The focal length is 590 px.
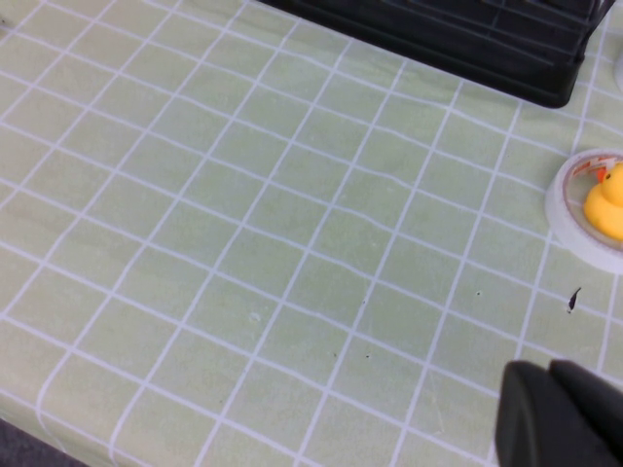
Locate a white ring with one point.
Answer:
[562, 216]

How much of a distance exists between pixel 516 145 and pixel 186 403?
1.000 feet

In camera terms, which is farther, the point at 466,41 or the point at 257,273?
the point at 466,41

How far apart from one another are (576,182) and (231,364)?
284mm

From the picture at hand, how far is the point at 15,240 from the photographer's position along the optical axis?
1.245 feet

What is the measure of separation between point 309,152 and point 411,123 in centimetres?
8.6

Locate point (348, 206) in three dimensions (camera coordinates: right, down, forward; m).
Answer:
(0.027, -0.028, 0.414)

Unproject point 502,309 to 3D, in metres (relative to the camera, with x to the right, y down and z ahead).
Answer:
(0.125, 0.041, 0.383)

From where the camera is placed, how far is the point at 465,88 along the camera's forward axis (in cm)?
47.9

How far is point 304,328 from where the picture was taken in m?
0.366

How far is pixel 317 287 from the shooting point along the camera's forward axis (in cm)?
38.1

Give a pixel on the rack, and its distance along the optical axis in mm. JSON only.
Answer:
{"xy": [458, 40], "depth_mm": 475}

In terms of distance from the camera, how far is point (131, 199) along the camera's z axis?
40.2cm

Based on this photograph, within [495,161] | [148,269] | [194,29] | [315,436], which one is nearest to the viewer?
[315,436]

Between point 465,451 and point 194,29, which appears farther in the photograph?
point 194,29

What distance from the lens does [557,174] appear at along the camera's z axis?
0.421 meters

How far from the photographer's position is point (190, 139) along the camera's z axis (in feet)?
1.415

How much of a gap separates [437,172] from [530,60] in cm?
12.1

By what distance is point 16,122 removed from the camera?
425 mm
